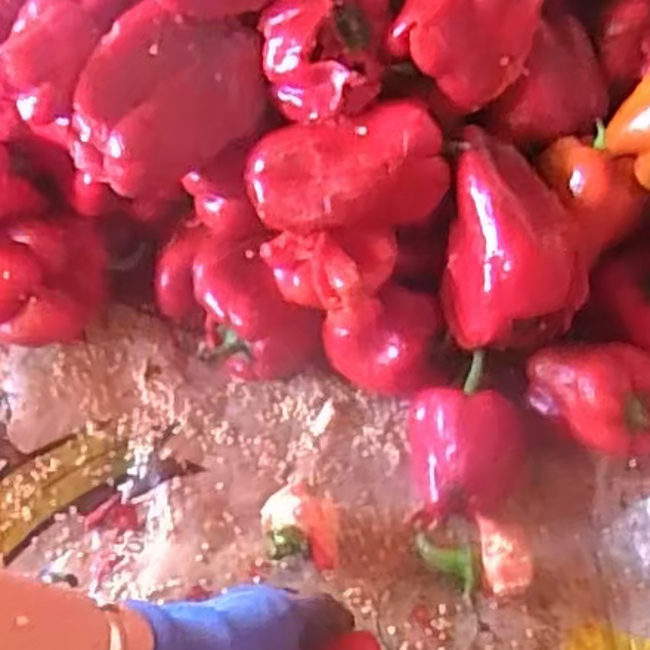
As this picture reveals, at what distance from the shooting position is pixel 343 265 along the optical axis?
571mm

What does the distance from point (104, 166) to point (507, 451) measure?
1.021 feet

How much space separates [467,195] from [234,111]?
0.511ft

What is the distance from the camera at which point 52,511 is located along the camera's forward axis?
59.9 cm

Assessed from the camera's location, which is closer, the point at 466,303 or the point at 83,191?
the point at 466,303

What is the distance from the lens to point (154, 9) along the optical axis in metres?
0.576

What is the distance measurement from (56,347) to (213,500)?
179 millimetres

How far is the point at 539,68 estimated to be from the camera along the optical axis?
62.0cm

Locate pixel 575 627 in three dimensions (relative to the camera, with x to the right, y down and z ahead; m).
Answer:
(0.152, 0.183, 0.532)

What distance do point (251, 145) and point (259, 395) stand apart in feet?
0.583

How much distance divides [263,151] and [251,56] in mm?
59

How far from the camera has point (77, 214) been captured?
2.163ft

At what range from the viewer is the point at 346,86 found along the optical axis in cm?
56.8

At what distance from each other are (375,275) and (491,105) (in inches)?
5.57

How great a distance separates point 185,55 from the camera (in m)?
0.581

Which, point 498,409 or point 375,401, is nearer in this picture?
point 498,409

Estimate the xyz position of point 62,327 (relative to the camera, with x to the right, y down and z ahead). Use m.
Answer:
(-0.188, 0.002, 0.663)

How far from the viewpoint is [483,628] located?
20.99 inches

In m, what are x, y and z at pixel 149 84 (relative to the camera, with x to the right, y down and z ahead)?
(-0.107, -0.146, 0.580)

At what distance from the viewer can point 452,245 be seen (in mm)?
583
